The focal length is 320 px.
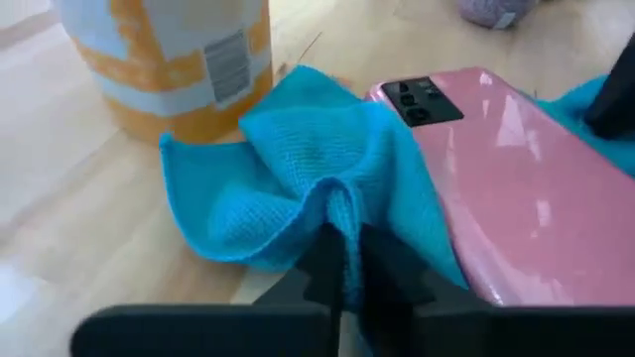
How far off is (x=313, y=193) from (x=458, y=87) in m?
0.099

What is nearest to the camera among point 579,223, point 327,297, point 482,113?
point 327,297

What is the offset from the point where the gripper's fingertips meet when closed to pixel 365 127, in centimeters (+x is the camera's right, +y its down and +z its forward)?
(0.8, -4.1, 2.0)

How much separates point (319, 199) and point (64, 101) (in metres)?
0.168

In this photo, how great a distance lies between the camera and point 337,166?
4.75 inches

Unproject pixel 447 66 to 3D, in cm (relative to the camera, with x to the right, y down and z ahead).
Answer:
(9.2, -8.3, 22.9)

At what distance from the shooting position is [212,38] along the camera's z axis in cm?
12.0

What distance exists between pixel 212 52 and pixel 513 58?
0.232 meters

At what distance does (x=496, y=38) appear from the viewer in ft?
0.877

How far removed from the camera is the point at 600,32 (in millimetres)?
292

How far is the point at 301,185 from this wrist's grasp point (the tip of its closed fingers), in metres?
0.026

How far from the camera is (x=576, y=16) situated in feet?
1.037

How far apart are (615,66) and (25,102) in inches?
11.26

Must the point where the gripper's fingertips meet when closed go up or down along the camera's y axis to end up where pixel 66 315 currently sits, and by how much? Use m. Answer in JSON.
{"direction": "down", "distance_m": 0.025}

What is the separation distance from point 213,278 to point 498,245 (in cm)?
9.6

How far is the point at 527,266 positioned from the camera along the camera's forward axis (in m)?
0.090

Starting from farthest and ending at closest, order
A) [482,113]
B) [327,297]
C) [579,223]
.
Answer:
[482,113] → [579,223] → [327,297]

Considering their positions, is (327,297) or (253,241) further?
(253,241)

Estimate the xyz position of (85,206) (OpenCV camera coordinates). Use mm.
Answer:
(-98, 10, 133)

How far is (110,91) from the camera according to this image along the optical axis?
0.133 m

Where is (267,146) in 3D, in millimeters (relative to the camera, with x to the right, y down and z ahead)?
(-21, -14, 128)

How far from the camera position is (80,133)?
6.36 inches

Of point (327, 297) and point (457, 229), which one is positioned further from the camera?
point (457, 229)

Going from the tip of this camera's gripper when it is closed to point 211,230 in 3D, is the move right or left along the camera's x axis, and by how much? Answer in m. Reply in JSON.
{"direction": "left", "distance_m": 0.049}

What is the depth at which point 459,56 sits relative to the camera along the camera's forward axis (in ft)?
0.791

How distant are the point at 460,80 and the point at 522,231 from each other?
0.291ft
